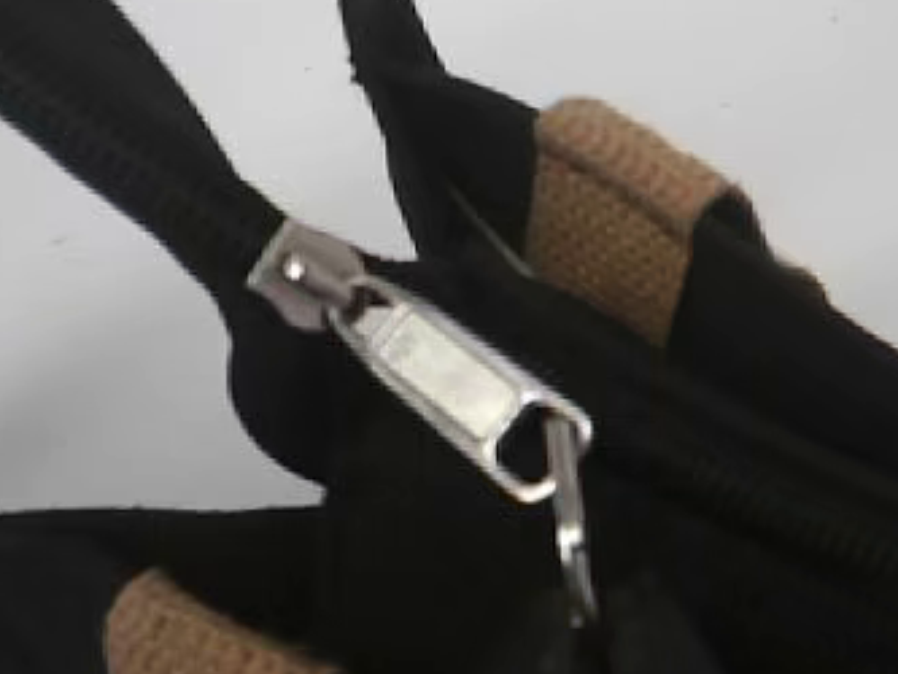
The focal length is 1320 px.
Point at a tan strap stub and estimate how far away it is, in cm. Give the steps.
Position in the image: (616, 206)
Edge pixels: (536, 170), (688, 258)
Apparent span = √((688 - 536)² + (258 - 170)²) = 176 px
Actual span ≈ 2.6 cm
Distance = focal length · actual span / apparent span = 1320 · 2.6 / 176 = 19.5 cm
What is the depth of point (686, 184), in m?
0.180
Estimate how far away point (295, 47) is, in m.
0.425
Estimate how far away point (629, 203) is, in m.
0.184
